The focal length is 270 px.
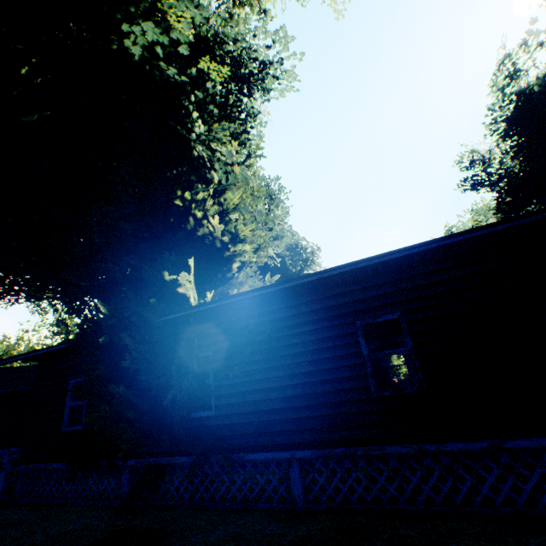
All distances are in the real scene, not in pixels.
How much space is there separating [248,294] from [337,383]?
2795 millimetres

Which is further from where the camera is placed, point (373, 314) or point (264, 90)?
point (264, 90)

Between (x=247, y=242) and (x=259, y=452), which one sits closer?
(x=259, y=452)

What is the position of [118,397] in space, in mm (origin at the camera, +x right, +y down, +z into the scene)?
(-3427, 2767, 6043)

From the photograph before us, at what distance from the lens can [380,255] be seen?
17.3 ft

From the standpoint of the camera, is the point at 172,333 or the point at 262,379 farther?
the point at 172,333

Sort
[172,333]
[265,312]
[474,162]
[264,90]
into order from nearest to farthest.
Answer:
[265,312], [172,333], [264,90], [474,162]

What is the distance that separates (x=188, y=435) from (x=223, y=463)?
1.19 metres

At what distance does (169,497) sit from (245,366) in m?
3.79

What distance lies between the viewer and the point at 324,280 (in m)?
6.25

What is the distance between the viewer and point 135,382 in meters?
7.54

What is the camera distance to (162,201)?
8.59 m

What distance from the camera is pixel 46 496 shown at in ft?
30.5

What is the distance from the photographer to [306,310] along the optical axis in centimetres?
689

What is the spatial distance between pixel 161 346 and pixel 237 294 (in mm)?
3328

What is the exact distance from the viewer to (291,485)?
5.88 m

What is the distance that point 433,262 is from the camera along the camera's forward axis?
6.04 meters

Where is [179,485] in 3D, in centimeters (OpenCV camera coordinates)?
(-236, 538, 690)

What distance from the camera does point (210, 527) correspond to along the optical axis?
5422 mm

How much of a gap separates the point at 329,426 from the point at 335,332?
2.01 m

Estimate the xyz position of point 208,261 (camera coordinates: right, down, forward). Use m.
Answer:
(-2.22, -0.40, 9.41)

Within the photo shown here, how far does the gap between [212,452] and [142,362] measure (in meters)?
2.78

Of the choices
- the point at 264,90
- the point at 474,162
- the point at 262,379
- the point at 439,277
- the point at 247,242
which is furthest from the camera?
the point at 474,162
